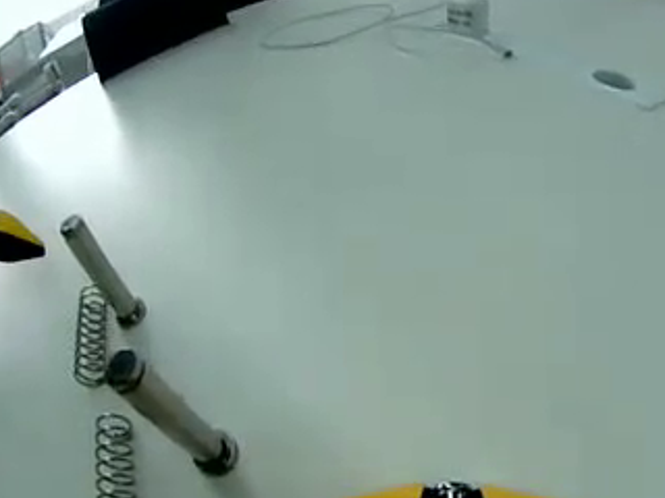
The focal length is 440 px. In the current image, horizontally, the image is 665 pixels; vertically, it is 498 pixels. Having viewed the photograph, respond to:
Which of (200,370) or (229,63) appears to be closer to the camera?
(200,370)

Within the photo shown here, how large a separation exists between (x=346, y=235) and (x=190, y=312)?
0.080m

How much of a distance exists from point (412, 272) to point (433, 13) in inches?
17.69

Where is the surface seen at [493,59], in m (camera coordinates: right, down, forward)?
(0.134, -0.174, 0.347)

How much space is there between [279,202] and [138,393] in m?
0.150

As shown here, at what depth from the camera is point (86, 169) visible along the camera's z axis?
0.341 metres

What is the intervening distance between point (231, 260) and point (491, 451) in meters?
0.144

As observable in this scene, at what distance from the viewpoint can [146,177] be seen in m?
0.294

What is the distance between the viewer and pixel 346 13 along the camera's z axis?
1.783ft

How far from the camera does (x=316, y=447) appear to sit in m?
0.133

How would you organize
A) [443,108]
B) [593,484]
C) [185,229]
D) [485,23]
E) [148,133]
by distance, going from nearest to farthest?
[593,484] < [185,229] < [443,108] < [148,133] < [485,23]

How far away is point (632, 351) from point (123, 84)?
62.5 cm

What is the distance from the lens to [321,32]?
484 mm

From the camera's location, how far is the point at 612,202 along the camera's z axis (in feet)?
0.615

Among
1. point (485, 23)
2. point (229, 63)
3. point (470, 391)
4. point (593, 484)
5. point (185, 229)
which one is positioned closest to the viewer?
point (593, 484)

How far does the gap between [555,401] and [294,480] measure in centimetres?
9.1

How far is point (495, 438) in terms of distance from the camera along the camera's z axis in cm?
12.1

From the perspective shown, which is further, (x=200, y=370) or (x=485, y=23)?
(x=485, y=23)

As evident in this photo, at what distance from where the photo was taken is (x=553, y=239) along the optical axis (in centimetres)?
17.7

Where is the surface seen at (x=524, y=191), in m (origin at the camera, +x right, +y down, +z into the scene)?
(0.096, -0.030, 0.205)

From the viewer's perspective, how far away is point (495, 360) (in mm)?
141

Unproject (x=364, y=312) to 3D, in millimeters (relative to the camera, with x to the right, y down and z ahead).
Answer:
(12, 25, 169)

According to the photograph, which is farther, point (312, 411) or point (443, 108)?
point (443, 108)
